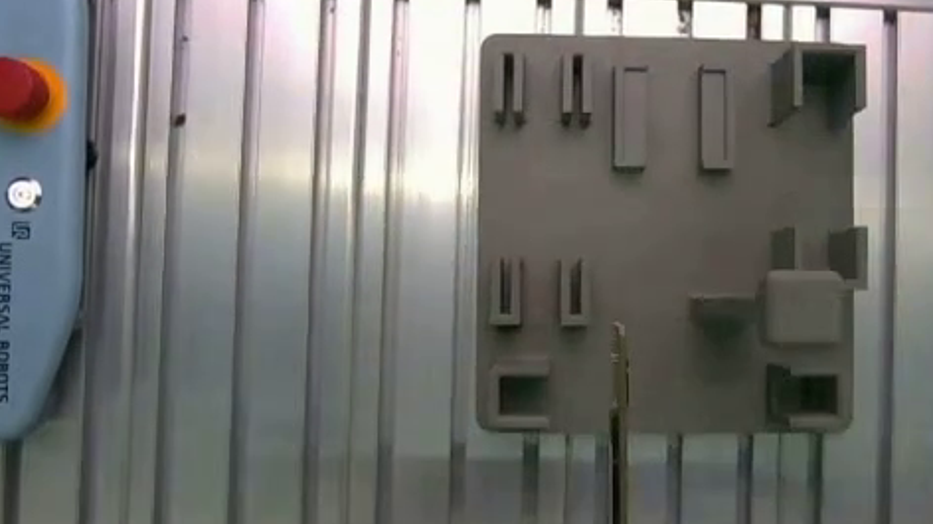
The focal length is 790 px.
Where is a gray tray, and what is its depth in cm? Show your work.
Position in the image: (667, 230)
Endpoints: (673, 38), (673, 434)
Apparent span = 434 - 38 = 396 px
Real span: about 21.8 cm
Depth = focal length * real span / apparent span = 790 * 21.8 / 396 = 43.5 cm
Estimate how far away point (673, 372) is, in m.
0.429
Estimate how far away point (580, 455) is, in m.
0.431
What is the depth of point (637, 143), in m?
0.421
